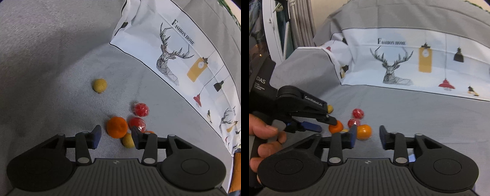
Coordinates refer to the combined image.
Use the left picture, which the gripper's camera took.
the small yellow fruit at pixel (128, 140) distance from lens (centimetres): 19.3
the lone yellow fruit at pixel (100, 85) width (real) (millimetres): 30
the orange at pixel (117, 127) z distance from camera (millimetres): 187
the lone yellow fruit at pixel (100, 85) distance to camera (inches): 8.3
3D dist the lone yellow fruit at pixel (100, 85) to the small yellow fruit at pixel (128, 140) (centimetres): 11.5
